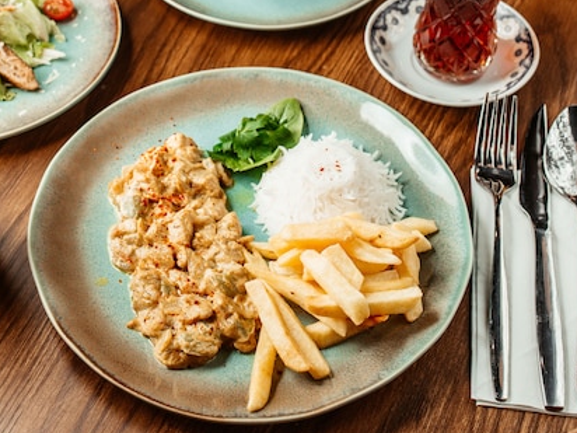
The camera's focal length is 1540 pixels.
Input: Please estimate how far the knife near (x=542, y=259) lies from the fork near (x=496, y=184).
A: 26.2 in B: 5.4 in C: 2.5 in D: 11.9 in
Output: C
